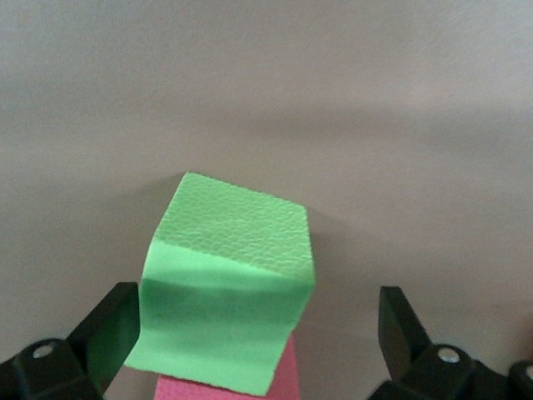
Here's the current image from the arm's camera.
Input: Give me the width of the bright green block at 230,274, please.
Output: 5.7 centimeters.
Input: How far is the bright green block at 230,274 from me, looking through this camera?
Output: 14.0 centimeters.
